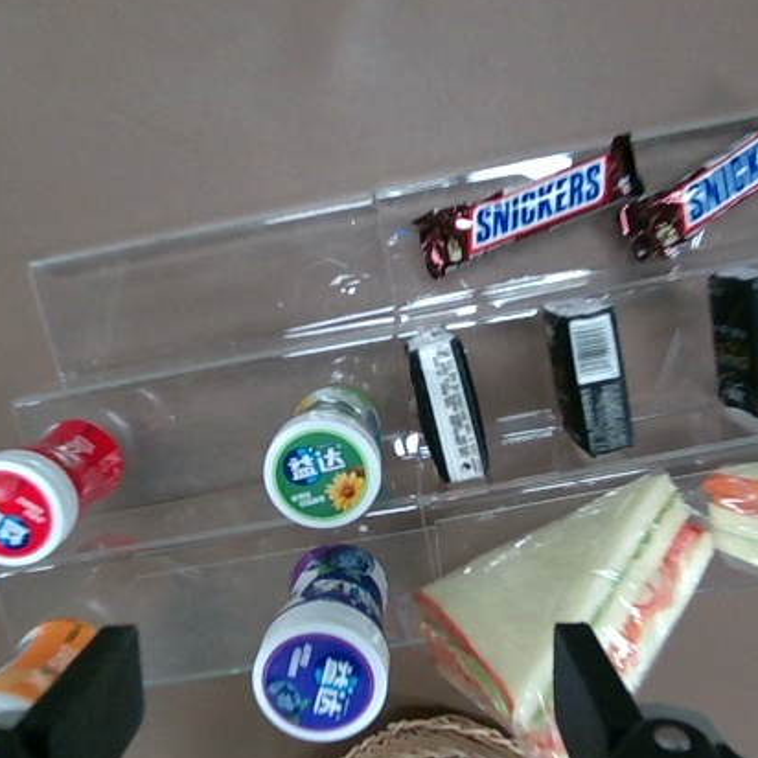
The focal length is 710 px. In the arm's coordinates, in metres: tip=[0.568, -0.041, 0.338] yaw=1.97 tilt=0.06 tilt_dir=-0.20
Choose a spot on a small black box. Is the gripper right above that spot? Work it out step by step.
Small black box: at (446, 407)
Going straight down, the gripper lands at: (403, 376)
Gap right in the picture ≈ 0.026 m
Gap up in the picture ≈ 0.006 m (measured in the arm's xy plane; from this camera angle, the point appears below the landing spot)
Picture right, in the arm's axes = (cos(yaw), sin(yaw)) = (cos(1.97), sin(1.97)) = (-0.389, 0.921)
Picture up, in the arm's axes = (-sin(yaw), cos(yaw)) = (-0.921, -0.389)
Move = gap right × picture right + gap up × picture up = 0.026 × (-0.389, 0.921) + 0.006 × (-0.921, -0.389) = (-0.016, 0.022) m
Target = tip + move = (0.568, -0.041) + (-0.016, 0.022) = (0.552, -0.019) m
Length of the move = √((-0.016)² + 0.022²) = 0.027 m
Lined up (within 0.02 m)? 0.027 ≥ 0.02, so no
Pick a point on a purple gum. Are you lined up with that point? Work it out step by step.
Purple gum: at (321, 668)
Going straight down, the gripper lands at: (403, 376)
Gap right in the picture ≈ -0.028 m
Gap up in the picture ≈ -0.082 m
Picture right, in the arm's axes = (cos(yaw), sin(yaw)) = (cos(1.97), sin(1.97)) = (-0.389, 0.921)
Picture up, in the arm's axes = (-sin(yaw), cos(yaw)) = (-0.921, -0.389)
Move = gap right × picture right + gap up × picture up = -0.028 × (-0.389, 0.921) + (-0.082) × (-0.921, -0.389) = (0.086, 0.006) m
Target = tip + move = (0.568, -0.041) + (0.086, 0.006) = (0.654, -0.035) m
Length of the move = √(0.086² + 0.006²) = 0.086 m
Lined up (within 0.02 m)? 0.086 ≥ 0.02, so no
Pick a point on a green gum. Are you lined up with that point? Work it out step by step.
Green gum: at (321, 470)
Going straight down, the gripper lands at: (403, 376)
Gap right in the picture ≈ -0.033 m
Gap up in the picture ≈ -0.016 m
Picture right, in the arm's axes = (cos(yaw), sin(yaw)) = (cos(1.97), sin(1.97)) = (-0.389, 0.921)
Picture up, in the arm's axes = (-sin(yaw), cos(yaw)) = (-0.921, -0.389)
Move = gap right × picture right + gap up × picture up = -0.033 × (-0.389, 0.921) + (-0.016) × (-0.921, -0.389) = (0.028, -0.024) m
Target = tip + move = (0.568, -0.041) + (0.028, -0.024) = (0.596, -0.065) m
Length of the move = √(0.028² + (-0.024)²) = 0.037 m
Lined up (within 0.02 m)? 0.037 ≥ 0.02, so no
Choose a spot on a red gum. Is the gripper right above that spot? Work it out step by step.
Red gum: at (32, 499)
Going straight down, the gripper lands at: (403, 376)
Gap right in the picture ≈ -0.173 m
Gap up in the picture ≈ -0.028 m
Picture right, in the arm's axes = (cos(yaw), sin(yaw)) = (cos(1.97), sin(1.97)) = (-0.389, 0.921)
Picture up, in the arm's axes = (-sin(yaw), cos(yaw)) = (-0.921, -0.389)
Move = gap right × picture right + gap up × picture up = -0.173 × (-0.389, 0.921) + (-0.028) × (-0.921, -0.389) = (0.093, -0.148) m
Target = tip + move = (0.568, -0.041) + (0.093, -0.148) = (0.661, -0.189) m
Length of the move = √(0.093² + (-0.148)²) = 0.175 m
Lined up (within 0.02 m)? 0.175 ≥ 0.02, so no
